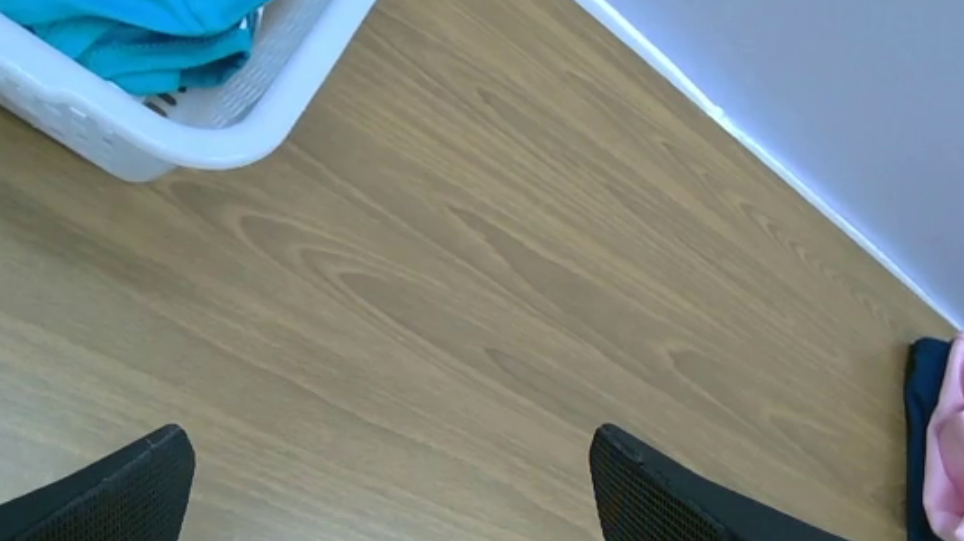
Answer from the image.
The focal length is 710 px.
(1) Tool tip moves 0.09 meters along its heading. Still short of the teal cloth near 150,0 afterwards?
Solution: Yes.
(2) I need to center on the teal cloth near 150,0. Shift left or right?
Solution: The answer is left.
